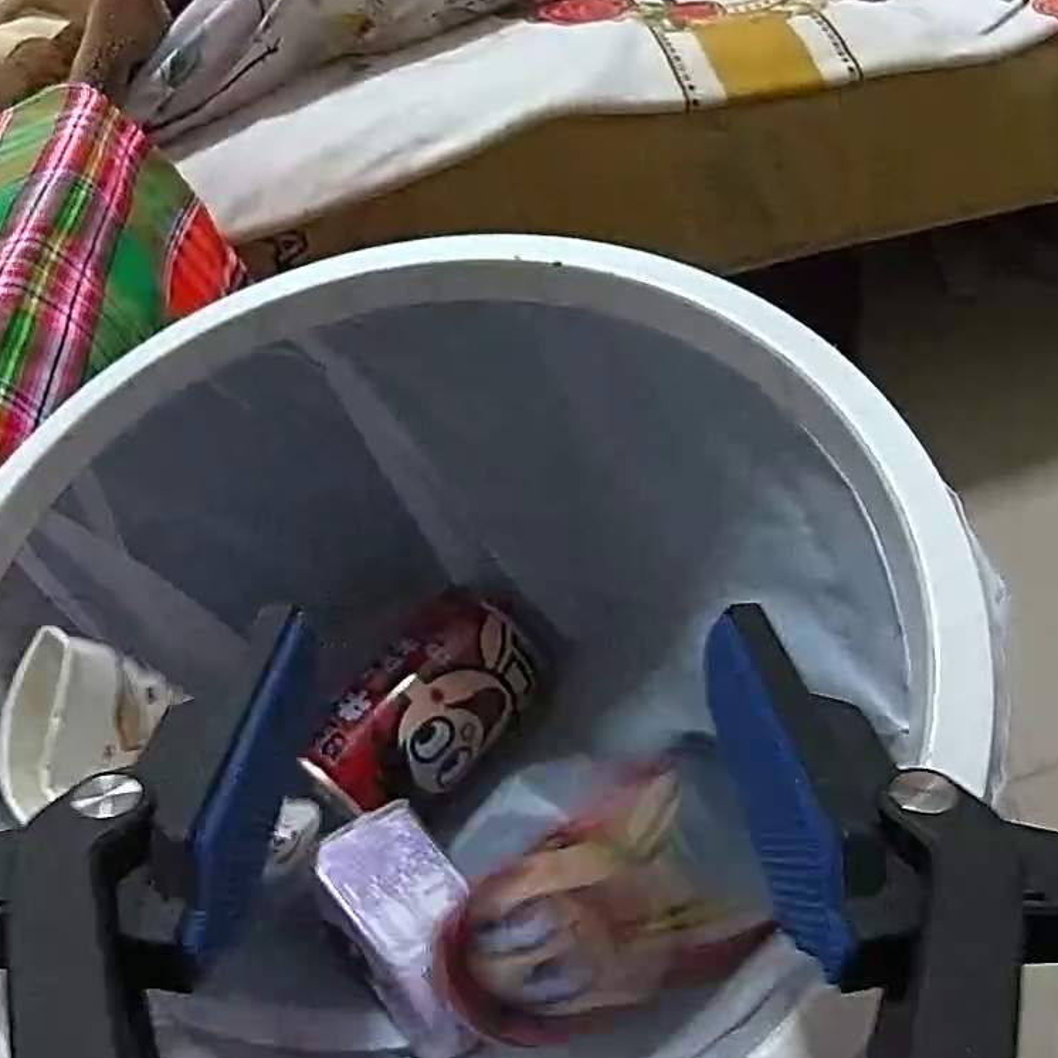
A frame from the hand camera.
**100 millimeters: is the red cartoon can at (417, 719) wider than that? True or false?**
False.

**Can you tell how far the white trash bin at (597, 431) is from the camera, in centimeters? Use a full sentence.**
The range from the camera to the white trash bin at (597, 431) is 24.2 centimeters.

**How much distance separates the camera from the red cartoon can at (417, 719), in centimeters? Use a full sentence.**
The camera sees the red cartoon can at (417, 719) at a depth of 26.6 centimeters.

